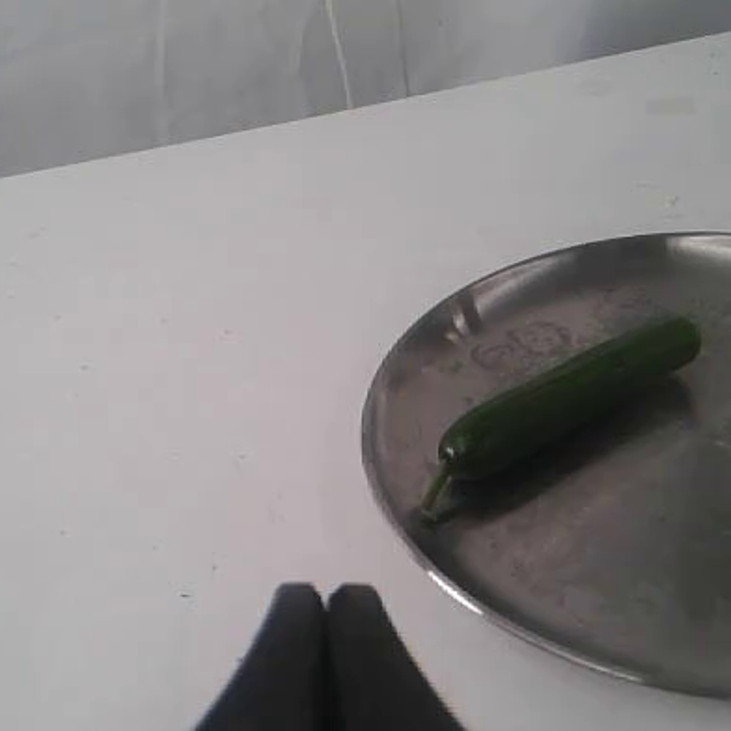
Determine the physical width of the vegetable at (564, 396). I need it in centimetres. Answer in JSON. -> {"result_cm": 2}
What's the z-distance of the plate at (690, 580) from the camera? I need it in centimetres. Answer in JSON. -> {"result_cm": 27}
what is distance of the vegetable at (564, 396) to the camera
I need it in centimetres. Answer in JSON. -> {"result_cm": 31}
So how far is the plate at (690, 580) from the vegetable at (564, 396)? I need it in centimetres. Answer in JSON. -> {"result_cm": 7}
